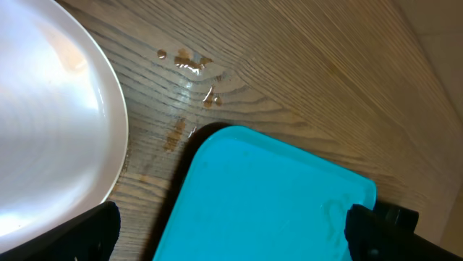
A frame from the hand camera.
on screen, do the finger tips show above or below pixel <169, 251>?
Above.

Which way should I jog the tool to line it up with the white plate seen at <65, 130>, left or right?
Left.

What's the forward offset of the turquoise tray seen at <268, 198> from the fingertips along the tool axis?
0.166 meters.

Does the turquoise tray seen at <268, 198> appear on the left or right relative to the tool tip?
Right.

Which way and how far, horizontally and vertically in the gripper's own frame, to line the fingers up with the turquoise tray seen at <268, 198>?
0.047 meters to the right, then 0.141 meters down.

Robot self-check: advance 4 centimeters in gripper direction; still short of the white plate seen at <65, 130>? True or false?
True.

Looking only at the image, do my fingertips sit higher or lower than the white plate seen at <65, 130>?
Lower.

